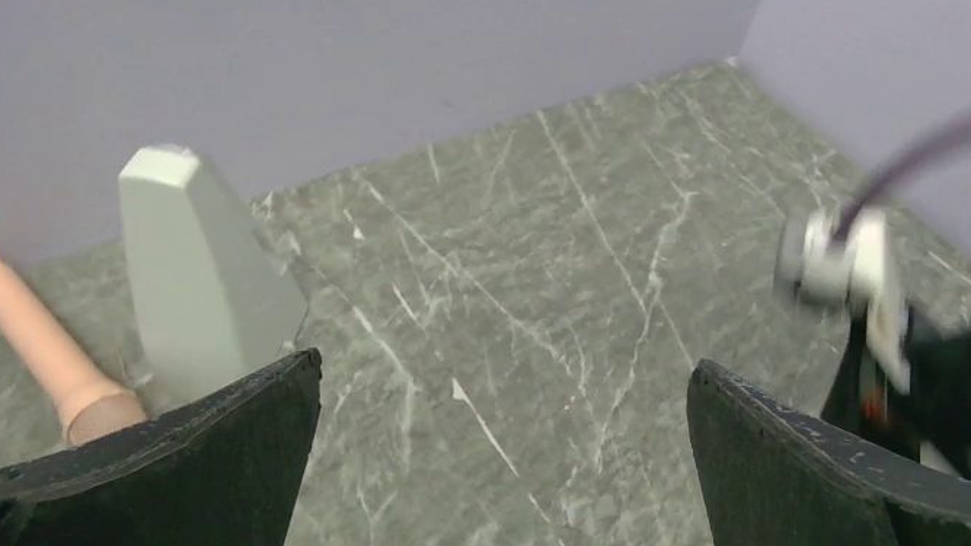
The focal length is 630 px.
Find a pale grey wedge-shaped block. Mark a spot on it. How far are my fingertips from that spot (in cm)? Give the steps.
Where the fingertips would meet: pixel (502, 369), depth ≈ 14.9 cm
Pale grey wedge-shaped block: pixel (219, 299), depth ≈ 41.1 cm
Forward = object depth − fingertip depth = 41.1 − 14.9 = 26.2 cm
Right of the fingertips ≈ -19.7 cm
Down from the fingertips ≈ -1.5 cm
Straight-line distance = √(forward² + right² + down²) = √(26.2² + (-19.7)² + (-1.5)²) = 32.8 cm
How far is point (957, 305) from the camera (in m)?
0.675
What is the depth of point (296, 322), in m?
0.526
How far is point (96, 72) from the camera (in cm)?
46.3
